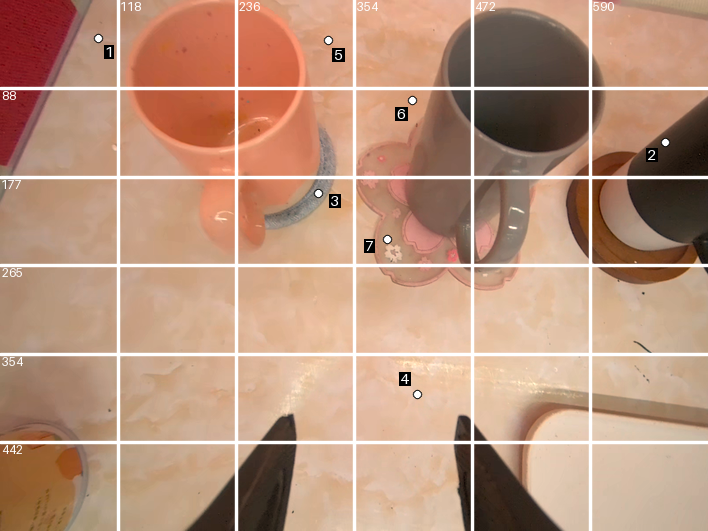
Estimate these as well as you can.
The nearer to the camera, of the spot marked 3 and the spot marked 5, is the spot marked 3.
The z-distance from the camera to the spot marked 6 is 27cm.
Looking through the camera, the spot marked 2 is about 18cm away.
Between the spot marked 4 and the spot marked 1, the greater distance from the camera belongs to the spot marked 1.
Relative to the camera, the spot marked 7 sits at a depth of 24cm.
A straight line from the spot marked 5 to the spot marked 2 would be 28cm long.
